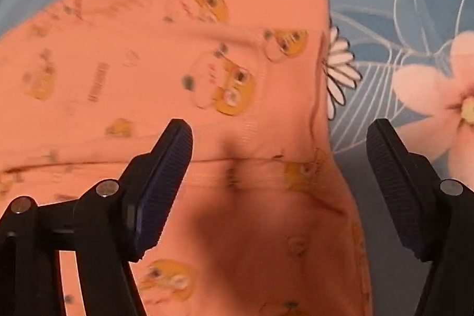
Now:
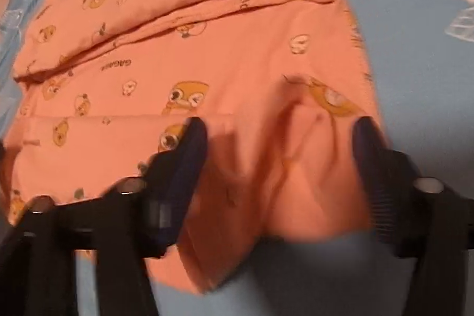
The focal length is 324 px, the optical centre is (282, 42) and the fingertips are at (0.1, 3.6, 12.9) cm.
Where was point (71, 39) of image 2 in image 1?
[15, 138]
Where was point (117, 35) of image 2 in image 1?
[70, 163]
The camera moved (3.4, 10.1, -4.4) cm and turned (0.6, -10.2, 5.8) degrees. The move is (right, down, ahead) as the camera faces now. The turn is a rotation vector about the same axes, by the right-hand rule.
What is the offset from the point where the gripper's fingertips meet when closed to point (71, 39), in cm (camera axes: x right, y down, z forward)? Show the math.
Match in image 1: (15, 138)
Lens distortion: too large to triangulate
Depth: about 26.0 cm
Right of the camera: about -20.0 cm
Down from the camera: about -0.2 cm
From the fingertips = (right, down, depth) - fingertips = (-20.0, -0.2, 26.0) - (0.1, 3.6, 12.9) = (-20.1, -3.8, 13.1) cm
Between the fingers? no
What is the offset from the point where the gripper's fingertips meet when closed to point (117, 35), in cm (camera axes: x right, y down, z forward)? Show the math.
Match in image 1: (70, 163)
Lens distortion: too large to triangulate
Depth: about 24.4 cm
Right of the camera: about -13.7 cm
Down from the camera: about -0.6 cm
From the fingertips = (right, down, depth) - fingertips = (-13.7, -0.6, 24.4) - (0.1, 3.6, 12.9) = (-13.8, -4.2, 11.5) cm
Between the fingers? no
